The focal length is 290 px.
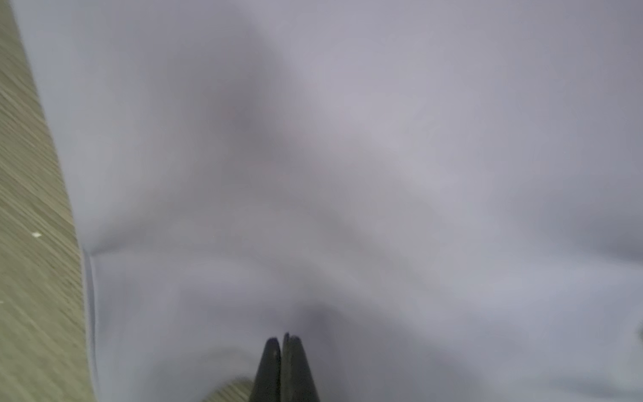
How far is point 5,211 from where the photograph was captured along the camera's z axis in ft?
0.48

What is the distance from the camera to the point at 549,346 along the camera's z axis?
13.1 cm

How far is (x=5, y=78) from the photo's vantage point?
0.18m

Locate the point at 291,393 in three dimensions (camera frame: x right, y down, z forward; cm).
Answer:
(-0.8, 4.4, 7.3)

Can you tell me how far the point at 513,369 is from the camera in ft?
0.43

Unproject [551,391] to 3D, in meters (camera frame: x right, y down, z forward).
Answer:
(0.092, 0.071, 0.131)

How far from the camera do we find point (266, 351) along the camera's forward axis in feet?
0.28

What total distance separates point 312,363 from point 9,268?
0.541ft

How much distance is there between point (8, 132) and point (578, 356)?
0.33 metres

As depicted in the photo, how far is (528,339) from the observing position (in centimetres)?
13.1

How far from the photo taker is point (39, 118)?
0.18 meters

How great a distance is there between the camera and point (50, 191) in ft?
0.53

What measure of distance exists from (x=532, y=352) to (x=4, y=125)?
32.2 centimetres

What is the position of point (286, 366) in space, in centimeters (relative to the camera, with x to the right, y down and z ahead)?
(-1.0, 4.3, 8.1)

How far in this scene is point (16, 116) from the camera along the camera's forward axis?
0.17 m
